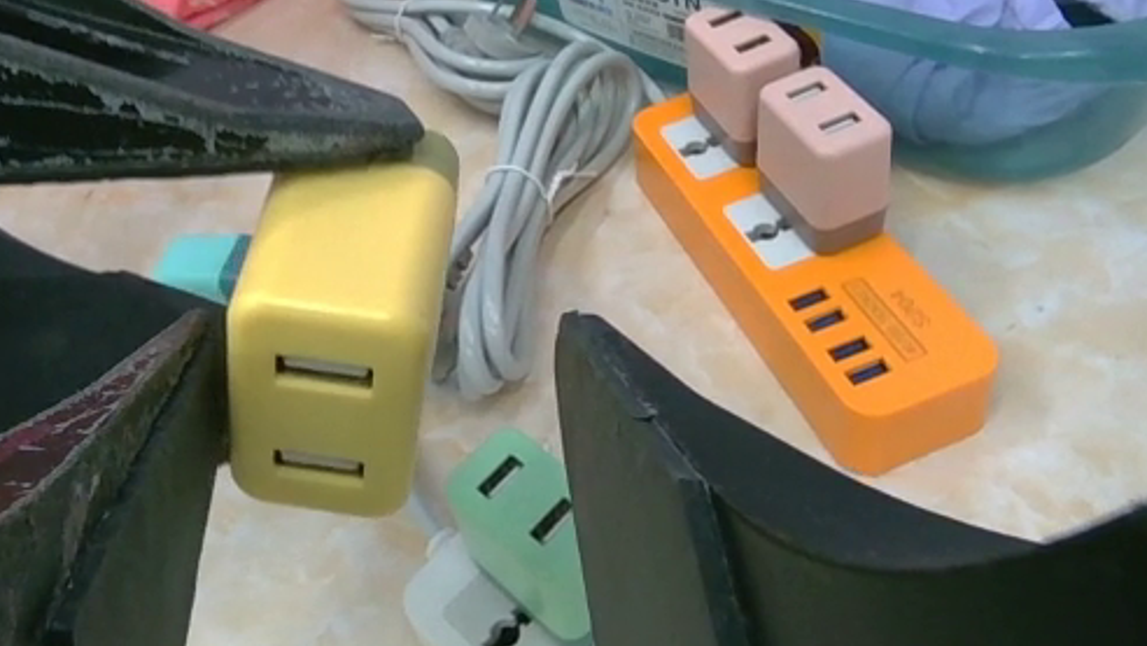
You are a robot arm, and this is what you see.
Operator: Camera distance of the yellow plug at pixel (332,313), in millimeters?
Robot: 122mm
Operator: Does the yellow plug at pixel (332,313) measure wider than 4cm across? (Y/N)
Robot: N
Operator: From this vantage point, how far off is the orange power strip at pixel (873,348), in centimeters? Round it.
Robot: 30cm
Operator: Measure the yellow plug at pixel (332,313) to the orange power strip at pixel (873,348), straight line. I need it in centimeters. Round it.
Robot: 23cm
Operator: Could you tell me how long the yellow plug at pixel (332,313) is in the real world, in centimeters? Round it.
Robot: 5cm
